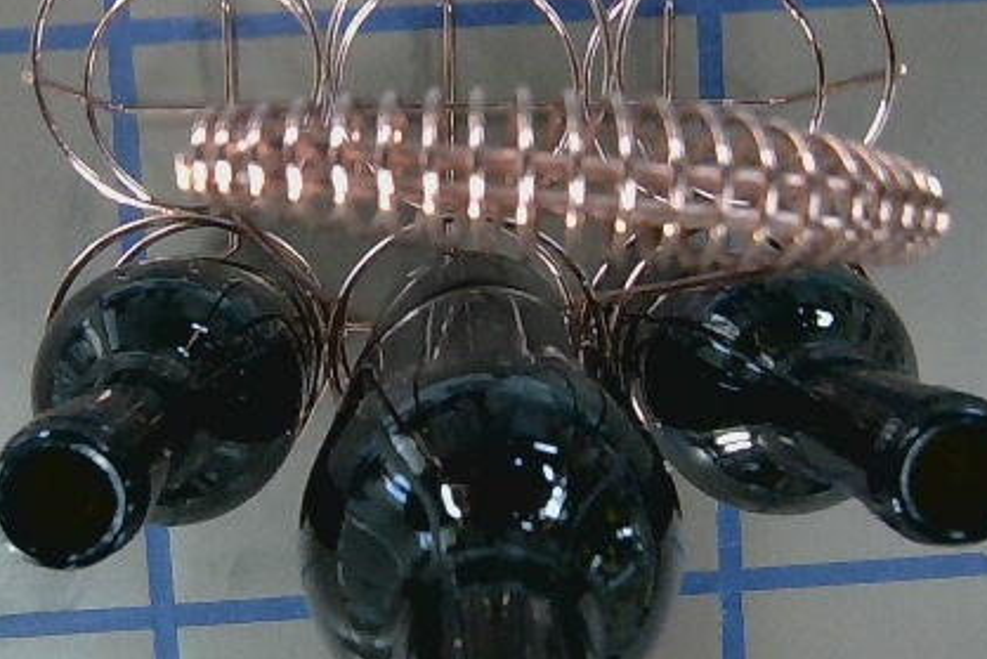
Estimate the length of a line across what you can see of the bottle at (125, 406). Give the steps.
Real span: about 6.8 cm
Opposite edges: (35, 371), (277, 465)
Apparent span = sqrt((277 - 35)^2 + (465 - 371)^2) = 260 px
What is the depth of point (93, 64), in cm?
43.4
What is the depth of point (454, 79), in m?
0.438
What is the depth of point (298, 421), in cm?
30.5
